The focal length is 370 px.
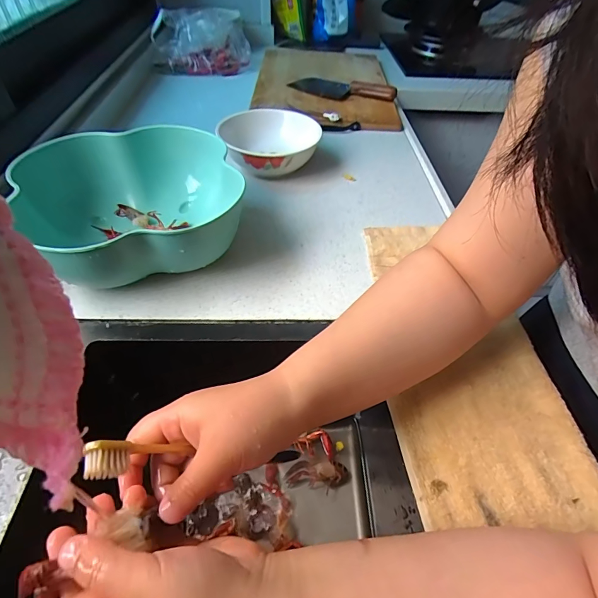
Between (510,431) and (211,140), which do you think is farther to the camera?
(211,140)

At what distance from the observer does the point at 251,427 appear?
22.1 centimetres

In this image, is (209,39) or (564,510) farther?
(209,39)

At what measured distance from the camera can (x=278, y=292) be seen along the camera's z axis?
43.3 centimetres

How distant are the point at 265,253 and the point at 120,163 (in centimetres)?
22.8

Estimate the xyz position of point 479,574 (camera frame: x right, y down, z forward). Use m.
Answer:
(0.097, 0.148, 0.193)

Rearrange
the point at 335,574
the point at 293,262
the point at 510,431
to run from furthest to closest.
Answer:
1. the point at 293,262
2. the point at 510,431
3. the point at 335,574

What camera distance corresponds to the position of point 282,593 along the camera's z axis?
0.181 meters

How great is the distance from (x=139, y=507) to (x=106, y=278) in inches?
9.51

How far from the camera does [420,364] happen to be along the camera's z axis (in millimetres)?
292

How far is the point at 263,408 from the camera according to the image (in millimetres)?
228

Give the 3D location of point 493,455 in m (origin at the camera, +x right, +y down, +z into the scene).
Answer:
(0.163, 0.131, 0.304)

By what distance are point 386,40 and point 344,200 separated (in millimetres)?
1052

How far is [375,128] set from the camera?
29.62 inches

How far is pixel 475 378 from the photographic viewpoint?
0.356 meters

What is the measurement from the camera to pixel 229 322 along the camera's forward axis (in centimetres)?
40.5

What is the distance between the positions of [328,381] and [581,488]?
0.226 meters

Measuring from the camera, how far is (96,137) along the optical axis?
0.479 meters

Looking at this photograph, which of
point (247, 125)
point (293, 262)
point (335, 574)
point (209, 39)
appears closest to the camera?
point (335, 574)

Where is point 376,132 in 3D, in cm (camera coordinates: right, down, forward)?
(15.4, -32.9, 75.1)

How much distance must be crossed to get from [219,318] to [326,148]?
16.76 inches

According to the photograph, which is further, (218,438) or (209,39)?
(209,39)

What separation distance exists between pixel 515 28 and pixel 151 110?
41.86 inches
